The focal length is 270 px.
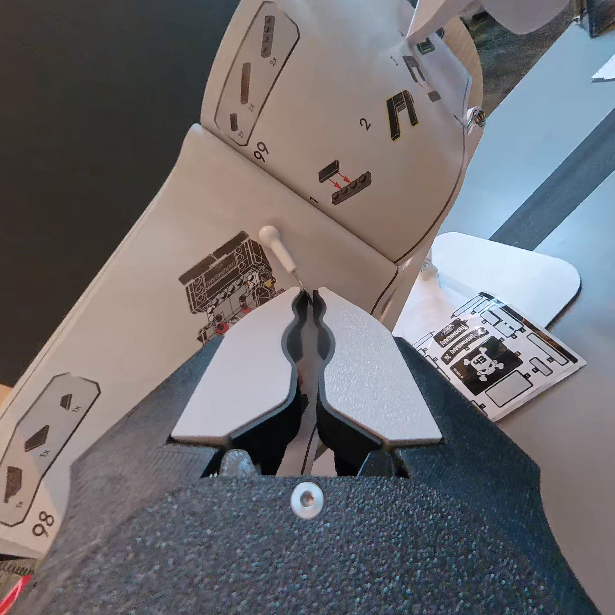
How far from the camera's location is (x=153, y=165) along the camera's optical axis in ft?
0.430

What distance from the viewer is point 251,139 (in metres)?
0.129

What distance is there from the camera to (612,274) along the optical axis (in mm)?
219

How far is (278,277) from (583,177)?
33.5 cm

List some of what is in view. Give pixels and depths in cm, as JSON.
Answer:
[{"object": "white-knobbed pin", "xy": [274, 241], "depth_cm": 13.5}, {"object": "instruction booklet", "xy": [155, 321], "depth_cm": 12.9}, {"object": "grey table", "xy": [568, 127], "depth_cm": 30.3}, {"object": "sticker sheet", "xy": [491, 353], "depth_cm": 24.1}]

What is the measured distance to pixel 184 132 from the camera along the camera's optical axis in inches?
5.17

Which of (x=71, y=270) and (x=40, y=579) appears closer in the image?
(x=40, y=579)

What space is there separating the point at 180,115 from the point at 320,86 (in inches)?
2.62

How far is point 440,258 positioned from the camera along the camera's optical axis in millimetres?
336

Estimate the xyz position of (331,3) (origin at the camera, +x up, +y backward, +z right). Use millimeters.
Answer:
(143, -132, 12)

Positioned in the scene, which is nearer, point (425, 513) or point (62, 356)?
point (425, 513)

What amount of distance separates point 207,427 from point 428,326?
0.919 feet

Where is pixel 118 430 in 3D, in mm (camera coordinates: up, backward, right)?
(-29, -64, -44)

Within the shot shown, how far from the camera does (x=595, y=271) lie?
0.748 ft

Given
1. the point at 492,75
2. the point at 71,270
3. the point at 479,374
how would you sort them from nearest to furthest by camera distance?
the point at 71,270, the point at 479,374, the point at 492,75

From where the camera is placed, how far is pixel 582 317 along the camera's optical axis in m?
0.220

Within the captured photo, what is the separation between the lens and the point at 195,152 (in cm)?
12.6

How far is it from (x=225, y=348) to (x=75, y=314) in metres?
0.082
